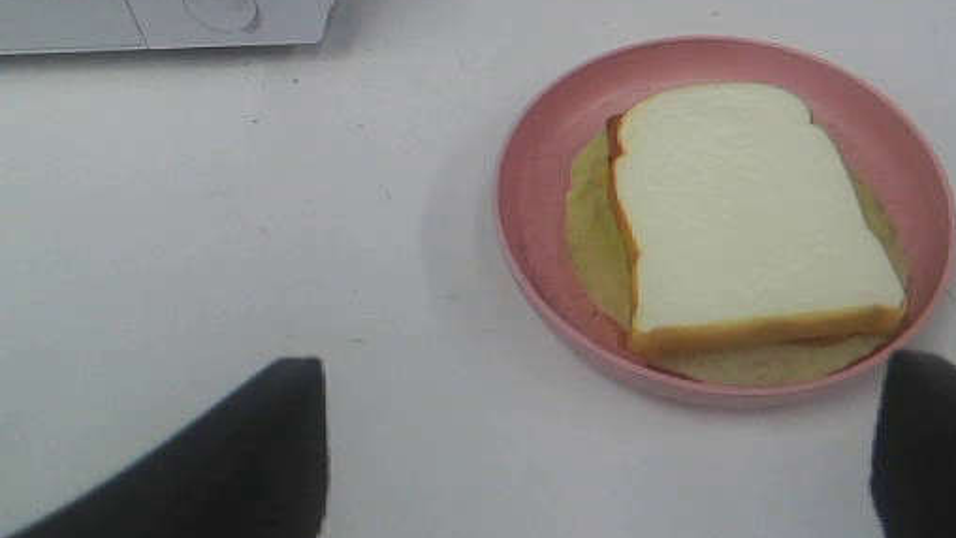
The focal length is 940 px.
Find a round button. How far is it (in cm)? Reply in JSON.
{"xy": [219, 2], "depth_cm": 48.8}
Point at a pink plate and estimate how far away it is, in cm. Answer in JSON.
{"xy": [879, 143], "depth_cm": 46.0}
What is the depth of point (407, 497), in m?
0.356
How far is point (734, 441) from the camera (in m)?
0.369
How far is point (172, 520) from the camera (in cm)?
7.9
